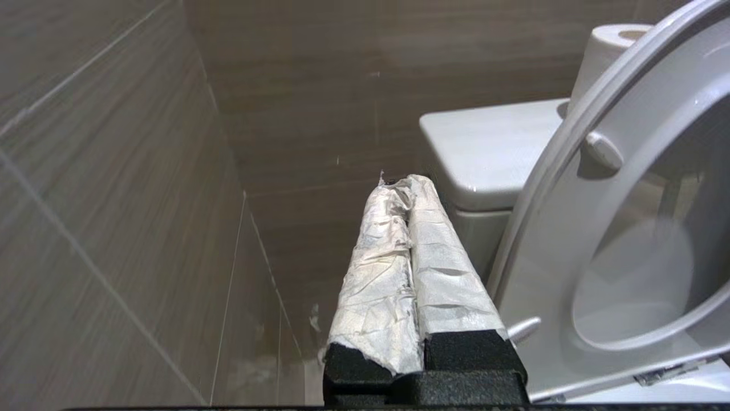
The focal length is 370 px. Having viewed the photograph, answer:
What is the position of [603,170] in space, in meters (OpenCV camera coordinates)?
(0.201, -0.032, 0.314)

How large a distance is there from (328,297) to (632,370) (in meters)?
0.578

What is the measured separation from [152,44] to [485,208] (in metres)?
0.353

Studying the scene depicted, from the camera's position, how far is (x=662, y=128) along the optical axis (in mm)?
294

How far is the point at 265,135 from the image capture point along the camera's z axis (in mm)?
568

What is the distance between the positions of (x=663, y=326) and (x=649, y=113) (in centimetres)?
33.8

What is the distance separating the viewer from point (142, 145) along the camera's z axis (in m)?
0.304

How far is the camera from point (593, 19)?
0.531m

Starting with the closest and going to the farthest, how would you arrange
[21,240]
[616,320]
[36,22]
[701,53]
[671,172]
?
[21,240]
[36,22]
[701,53]
[671,172]
[616,320]

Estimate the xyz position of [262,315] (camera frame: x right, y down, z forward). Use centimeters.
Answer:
(-18.4, 18.6, 65.0)

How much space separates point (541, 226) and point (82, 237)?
35.2 centimetres

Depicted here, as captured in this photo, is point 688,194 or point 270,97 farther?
point 270,97

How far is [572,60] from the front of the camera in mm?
565

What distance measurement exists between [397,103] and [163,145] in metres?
0.344

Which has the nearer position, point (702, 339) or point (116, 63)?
point (116, 63)

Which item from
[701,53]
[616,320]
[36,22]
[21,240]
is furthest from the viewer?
[616,320]

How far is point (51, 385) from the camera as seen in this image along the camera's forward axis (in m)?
0.181

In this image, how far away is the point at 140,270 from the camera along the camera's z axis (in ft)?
0.908

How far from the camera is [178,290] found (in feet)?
1.101

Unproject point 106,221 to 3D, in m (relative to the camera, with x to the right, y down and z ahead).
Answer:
(-0.171, 0.008, 0.242)

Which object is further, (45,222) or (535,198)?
(535,198)

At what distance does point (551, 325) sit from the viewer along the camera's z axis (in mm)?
424

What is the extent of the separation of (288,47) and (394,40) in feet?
0.476
